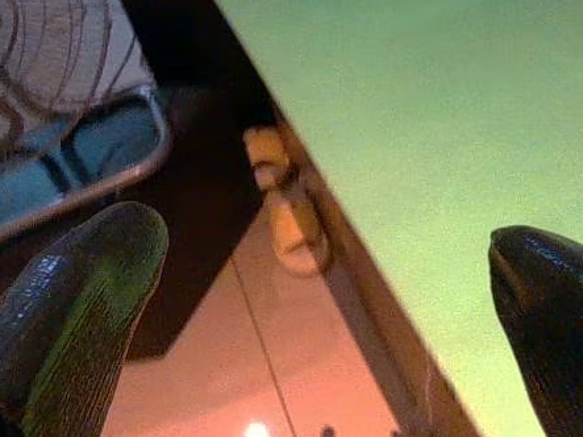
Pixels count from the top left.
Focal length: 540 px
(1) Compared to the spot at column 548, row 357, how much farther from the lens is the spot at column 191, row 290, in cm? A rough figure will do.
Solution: Roughly 84 cm.
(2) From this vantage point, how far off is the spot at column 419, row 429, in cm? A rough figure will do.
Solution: Roughly 78 cm.
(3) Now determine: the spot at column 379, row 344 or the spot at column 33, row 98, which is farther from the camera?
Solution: The spot at column 379, row 344.
